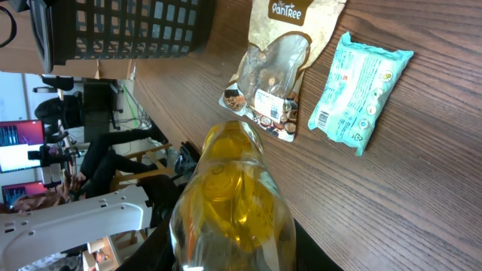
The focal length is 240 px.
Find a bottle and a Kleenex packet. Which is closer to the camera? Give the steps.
Bottle: pixel (231, 226), depth ≈ 6.8 cm
Kleenex packet: pixel (367, 67), depth ≈ 26.0 cm
Depths: 6.8 < 26.0
Closer to the camera: bottle
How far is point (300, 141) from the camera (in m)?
0.370
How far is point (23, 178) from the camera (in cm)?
299.2
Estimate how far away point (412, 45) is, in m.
0.252
